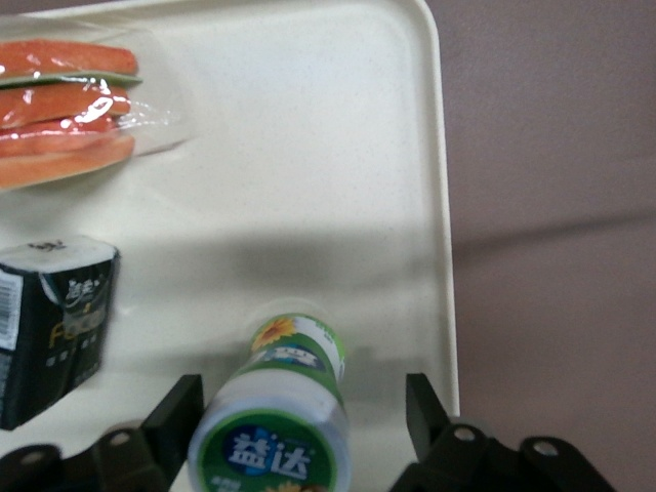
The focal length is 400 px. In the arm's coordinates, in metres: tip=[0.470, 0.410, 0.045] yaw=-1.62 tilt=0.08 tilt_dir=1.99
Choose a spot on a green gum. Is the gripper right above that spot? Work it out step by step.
Green gum: at (279, 419)
Spot straight below the gripper: (307, 382)
Gap right in the picture ≈ -0.004 m
Gap up in the picture ≈ 0.005 m, after correcting for the viewing angle (in raw pixels, the point is below the landing spot)
Picture right, in the arm's axes = (cos(yaw), sin(yaw)) = (cos(-1.62), sin(-1.62)) = (-0.049, -0.999)
Picture up, in the arm's axes = (-sin(yaw), cos(yaw)) = (0.999, -0.049)
Move = gap right × picture right + gap up × picture up = -0.004 × (-0.049, -0.999) + 0.005 × (0.999, -0.049) = (0.005, 0.004) m
New position = tip + move = (0.470, 0.410) + (0.005, 0.004) = (0.475, 0.414) m
Length of the move = √(0.005² + 0.004²) = 0.006 m
Lined up (within 0.02 m)? 0.006 < 0.02, so yes
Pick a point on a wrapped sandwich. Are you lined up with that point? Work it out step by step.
Wrapped sandwich: at (67, 108)
Spot straight below the gripper: (307, 382)
Gap right in the picture ≈ -0.094 m
Gap up in the picture ≈ 0.107 m
Picture right, in the arm's axes = (cos(yaw), sin(yaw)) = (cos(-1.62), sin(-1.62)) = (-0.049, -0.999)
Picture up, in the arm's axes = (-sin(yaw), cos(yaw)) = (0.999, -0.049)
Move = gap right × picture right + gap up × picture up = -0.094 × (-0.049, -0.999) + 0.107 × (0.999, -0.049) = (0.111, 0.089) m
New position = tip + move = (0.470, 0.410) + (0.111, 0.089) = (0.581, 0.499) m
Length of the move = √(0.111² + 0.089²) = 0.142 m
Lined up (within 0.02 m)? 0.142 ≥ 0.02, so no
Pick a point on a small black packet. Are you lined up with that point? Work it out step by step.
Small black packet: at (50, 327)
Spot straight below the gripper: (307, 382)
Gap right in the picture ≈ -0.110 m
Gap up in the picture ≈ 0.019 m
Picture right, in the arm's axes = (cos(yaw), sin(yaw)) = (cos(-1.62), sin(-1.62)) = (-0.049, -0.999)
Picture up, in the arm's axes = (-sin(yaw), cos(yaw)) = (0.999, -0.049)
Move = gap right × picture right + gap up × picture up = -0.110 × (-0.049, -0.999) + 0.019 × (0.999, -0.049) = (0.024, 0.109) m
New position = tip + move = (0.470, 0.410) + (0.024, 0.109) = (0.494, 0.519) m
Length of the move = √(0.024² + 0.109²) = 0.112 m
Lined up (within 0.02 m)? 0.112 ≥ 0.02, so no
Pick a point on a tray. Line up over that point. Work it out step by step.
Tray: at (339, 154)
Spot straight below the gripper: (307, 382)
Gap right in the picture ≈ 0.011 m
Gap up in the picture ≈ 0.091 m
Picture right, in the arm's axes = (cos(yaw), sin(yaw)) = (cos(-1.62), sin(-1.62)) = (-0.049, -0.999)
Picture up, in the arm's axes = (-sin(yaw), cos(yaw)) = (0.999, -0.049)
Move = gap right × picture right + gap up × picture up = 0.011 × (-0.049, -0.999) + 0.091 × (0.999, -0.049) = (0.090, -0.015) m
New position = tip + move = (0.470, 0.410) + (0.090, -0.015) = (0.560, 0.395) m
Length of the move = √(0.090² + (-0.015)²) = 0.091 m
Lined up to begin with (within 0.02 m)? 0.091 ≥ 0.02, so no
